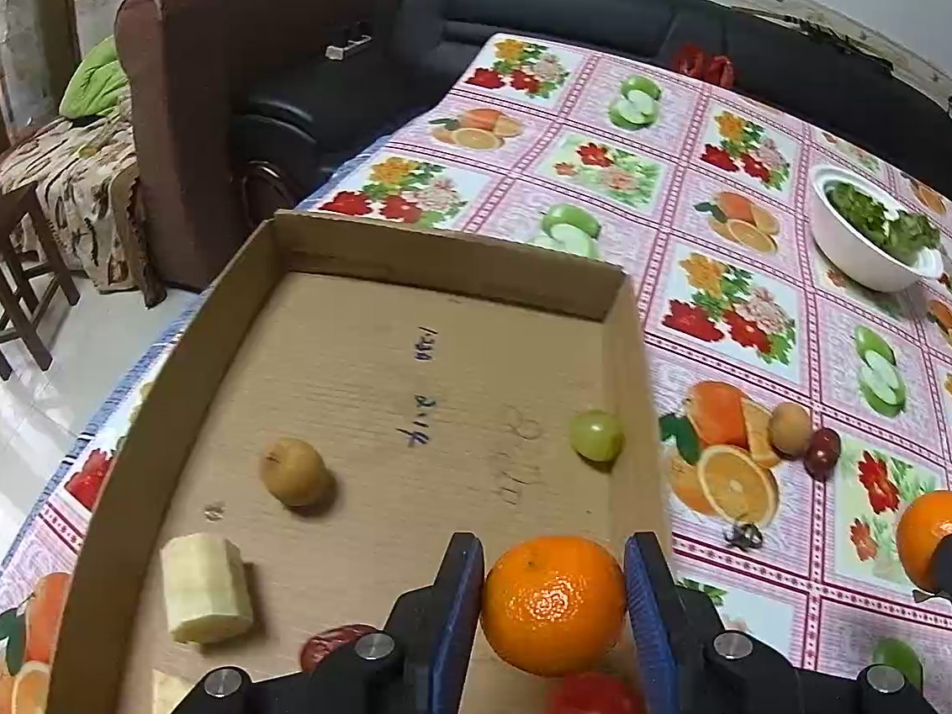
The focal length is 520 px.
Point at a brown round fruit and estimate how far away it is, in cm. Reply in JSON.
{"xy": [293, 472], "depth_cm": 17.3}
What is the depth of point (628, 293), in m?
0.26
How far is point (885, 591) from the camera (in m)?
0.22
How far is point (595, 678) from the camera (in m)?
0.15
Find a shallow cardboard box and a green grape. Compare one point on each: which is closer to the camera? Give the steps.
Shallow cardboard box: pixel (443, 258), depth ≈ 26.6 cm
Green grape: pixel (596, 436), depth ≈ 22.5 cm
Depths: 22.5 < 26.6
Closer: green grape
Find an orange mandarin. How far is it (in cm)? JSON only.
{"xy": [553, 603], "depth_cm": 10.8}
